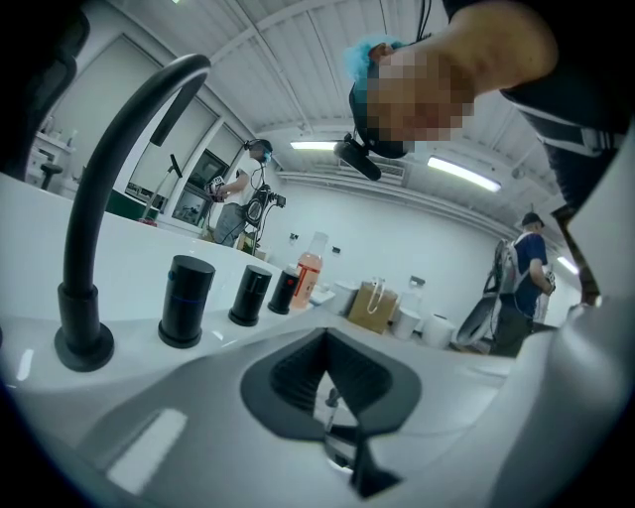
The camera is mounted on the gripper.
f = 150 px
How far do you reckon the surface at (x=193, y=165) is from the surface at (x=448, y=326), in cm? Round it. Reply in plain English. Going straight from the surface at (x=193, y=165) to the surface at (x=448, y=326) covers 477 cm.
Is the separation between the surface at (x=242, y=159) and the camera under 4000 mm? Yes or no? yes
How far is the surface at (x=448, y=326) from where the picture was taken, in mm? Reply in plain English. The surface at (x=448, y=326) lies at roughly 1639 mm from the camera.
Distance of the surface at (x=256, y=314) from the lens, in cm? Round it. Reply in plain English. From the viewpoint of this photo, the surface at (x=256, y=314) is 20 cm away.
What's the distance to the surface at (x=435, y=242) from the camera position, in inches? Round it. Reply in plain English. The camera sees the surface at (x=435, y=242) at a depth of 95 in.
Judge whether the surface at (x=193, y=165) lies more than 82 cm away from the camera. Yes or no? yes
